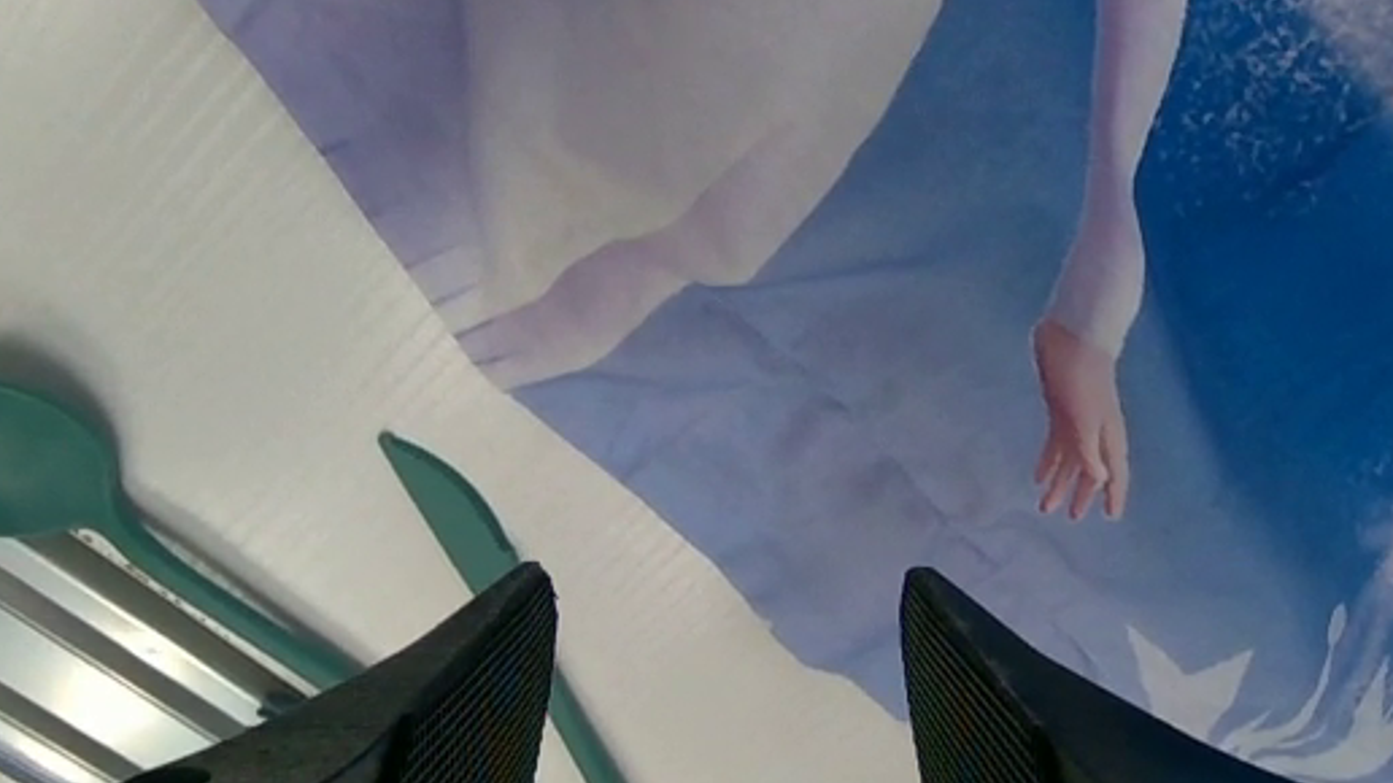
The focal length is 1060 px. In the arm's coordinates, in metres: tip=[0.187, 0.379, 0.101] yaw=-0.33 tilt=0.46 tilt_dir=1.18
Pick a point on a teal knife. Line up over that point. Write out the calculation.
Teal knife: at (457, 514)
Spot straight below the gripper: (717, 389)
Offset right in the image ≈ -0.059 m
Offset up in the image ≈ -0.032 m
Image right, in the arm's axes = (cos(yaw), sin(yaw)) = (cos(-0.33), sin(-0.33)) = (0.946, -0.324)
Image up, in the arm's axes = (-sin(yaw), cos(yaw)) = (0.324, 0.946)
Move = offset right · image right + offset up · image up = -0.059 · (0.946, -0.324) + (-0.032) · (0.324, 0.946) = (-0.066, -0.011) m
New position = tip + move = (0.187, 0.379) + (-0.066, -0.011) = (0.121, 0.368) m
Distance to move = √((-0.066)² + (-0.011)²) = 0.067 m
Lined up to begin with (within 0.02 m)? 0.067 ≥ 0.02, so no
